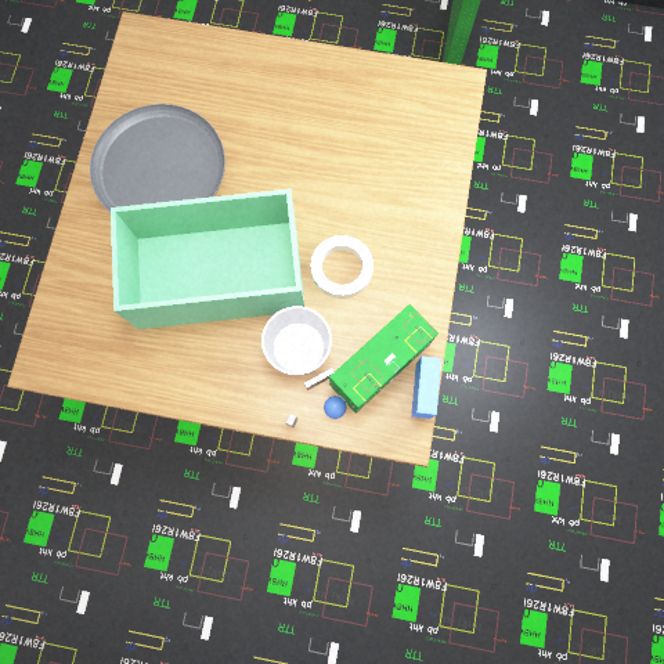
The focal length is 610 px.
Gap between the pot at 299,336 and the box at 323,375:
1.0cm
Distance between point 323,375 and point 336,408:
6.3cm
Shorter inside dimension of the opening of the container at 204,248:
16.5cm
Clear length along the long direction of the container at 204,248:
28.9cm
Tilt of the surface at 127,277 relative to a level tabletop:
90°
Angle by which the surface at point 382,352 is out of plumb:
90°
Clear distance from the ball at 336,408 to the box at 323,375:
3.2cm
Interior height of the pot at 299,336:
6.2cm
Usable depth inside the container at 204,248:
12.2cm
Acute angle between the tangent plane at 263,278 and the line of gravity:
90°
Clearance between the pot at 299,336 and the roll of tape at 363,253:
5.6cm
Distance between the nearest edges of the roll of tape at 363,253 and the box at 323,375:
13.6cm
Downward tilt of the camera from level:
77°
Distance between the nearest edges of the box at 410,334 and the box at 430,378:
0.7cm
